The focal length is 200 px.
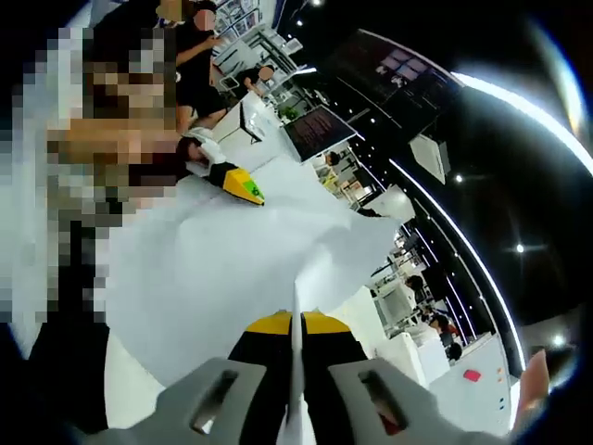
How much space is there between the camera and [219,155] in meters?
0.19

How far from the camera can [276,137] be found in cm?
72.0

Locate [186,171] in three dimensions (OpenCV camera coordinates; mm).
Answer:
(-138, -67, 210)

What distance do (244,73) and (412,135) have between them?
3.38 m

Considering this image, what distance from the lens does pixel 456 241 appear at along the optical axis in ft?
12.62

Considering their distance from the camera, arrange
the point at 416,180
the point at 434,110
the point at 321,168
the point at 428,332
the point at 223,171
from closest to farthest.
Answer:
1. the point at 223,171
2. the point at 434,110
3. the point at 428,332
4. the point at 321,168
5. the point at 416,180

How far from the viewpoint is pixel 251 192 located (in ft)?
0.63

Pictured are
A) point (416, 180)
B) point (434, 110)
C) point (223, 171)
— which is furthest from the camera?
point (416, 180)

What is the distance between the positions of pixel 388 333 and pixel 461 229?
9.570 ft

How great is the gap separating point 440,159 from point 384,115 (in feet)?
9.06

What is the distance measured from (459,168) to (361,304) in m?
3.12

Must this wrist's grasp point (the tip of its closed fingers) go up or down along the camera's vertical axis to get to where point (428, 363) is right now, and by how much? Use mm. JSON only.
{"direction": "down", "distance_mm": 647}

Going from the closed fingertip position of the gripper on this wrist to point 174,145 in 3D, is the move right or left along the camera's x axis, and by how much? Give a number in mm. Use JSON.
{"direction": "left", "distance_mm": 166}

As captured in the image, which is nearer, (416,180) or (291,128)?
(291,128)

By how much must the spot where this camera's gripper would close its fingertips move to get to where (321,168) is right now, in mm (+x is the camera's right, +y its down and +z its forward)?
(329, -822, 2432)

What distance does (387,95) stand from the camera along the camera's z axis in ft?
1.78

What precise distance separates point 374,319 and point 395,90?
1.08 metres

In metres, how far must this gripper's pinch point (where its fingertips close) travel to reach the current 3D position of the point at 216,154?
0.18

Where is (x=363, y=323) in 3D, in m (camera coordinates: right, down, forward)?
(0.293, 0.431, 0.743)

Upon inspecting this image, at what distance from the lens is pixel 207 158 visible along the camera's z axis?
0.634 feet

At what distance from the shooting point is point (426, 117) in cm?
46.8

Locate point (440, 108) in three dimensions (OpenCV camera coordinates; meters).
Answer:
(0.478, -0.389, 0.427)

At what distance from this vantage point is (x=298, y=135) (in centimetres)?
75.2

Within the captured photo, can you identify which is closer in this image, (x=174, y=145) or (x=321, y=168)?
(x=174, y=145)

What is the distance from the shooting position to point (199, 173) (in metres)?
0.20

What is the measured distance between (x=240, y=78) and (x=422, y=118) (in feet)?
11.00

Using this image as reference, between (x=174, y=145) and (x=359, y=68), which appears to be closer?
(x=174, y=145)
